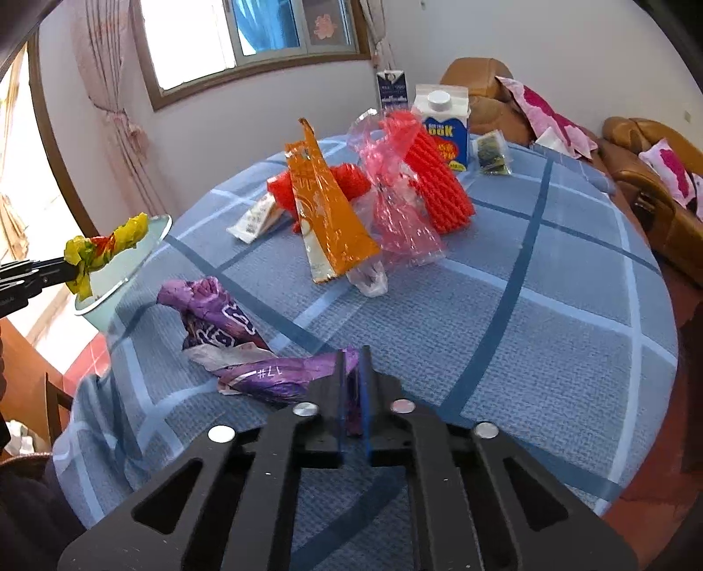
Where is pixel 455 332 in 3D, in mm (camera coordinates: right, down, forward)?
(62, 25, 147)

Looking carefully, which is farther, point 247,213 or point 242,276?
point 247,213

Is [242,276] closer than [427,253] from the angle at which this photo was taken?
No

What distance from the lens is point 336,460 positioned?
2.46 inches

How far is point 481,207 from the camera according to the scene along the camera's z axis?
23.4 centimetres

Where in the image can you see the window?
(246, 39)

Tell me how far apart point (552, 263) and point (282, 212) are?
253 millimetres

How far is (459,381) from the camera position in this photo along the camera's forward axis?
0.123 meters

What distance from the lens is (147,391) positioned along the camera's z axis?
0.125m

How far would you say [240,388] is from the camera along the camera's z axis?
12.0 cm

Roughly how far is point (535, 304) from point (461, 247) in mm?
76

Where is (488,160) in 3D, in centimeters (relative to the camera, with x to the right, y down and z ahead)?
(18.6, -16.8, 29.5)

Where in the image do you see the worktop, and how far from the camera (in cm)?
(548, 281), 15.6 cm

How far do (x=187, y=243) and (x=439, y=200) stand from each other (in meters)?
0.257

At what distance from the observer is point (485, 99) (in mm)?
821

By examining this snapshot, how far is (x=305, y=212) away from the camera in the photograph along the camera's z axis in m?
0.194

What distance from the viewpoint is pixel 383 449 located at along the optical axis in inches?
2.50

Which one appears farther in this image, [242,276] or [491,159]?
[491,159]

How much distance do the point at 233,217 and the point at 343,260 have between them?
182mm
